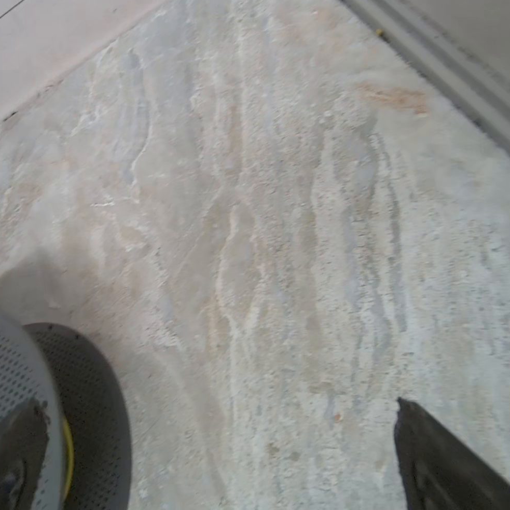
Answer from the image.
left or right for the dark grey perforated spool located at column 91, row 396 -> Left
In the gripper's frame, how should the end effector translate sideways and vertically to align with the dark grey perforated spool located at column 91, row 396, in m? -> Left 0.090 m / down 0.136 m
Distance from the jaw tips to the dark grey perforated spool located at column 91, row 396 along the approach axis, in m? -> About 0.117 m
